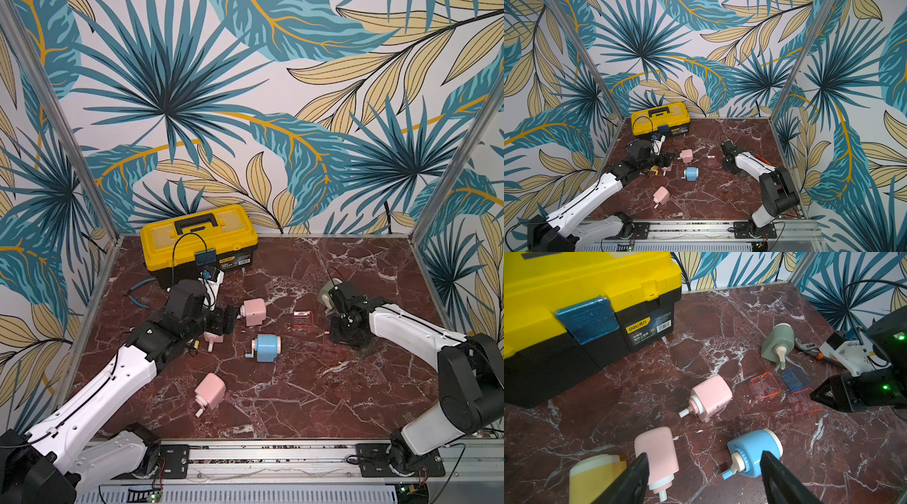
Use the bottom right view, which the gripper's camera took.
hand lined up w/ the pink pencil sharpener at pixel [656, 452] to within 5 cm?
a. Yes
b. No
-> b
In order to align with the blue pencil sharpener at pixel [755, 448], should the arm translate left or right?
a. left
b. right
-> b
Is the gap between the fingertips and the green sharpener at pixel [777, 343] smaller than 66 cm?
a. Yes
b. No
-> a
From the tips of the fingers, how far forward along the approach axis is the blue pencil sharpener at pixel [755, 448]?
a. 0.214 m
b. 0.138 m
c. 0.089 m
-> c
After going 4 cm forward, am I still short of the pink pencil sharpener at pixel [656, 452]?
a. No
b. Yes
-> b
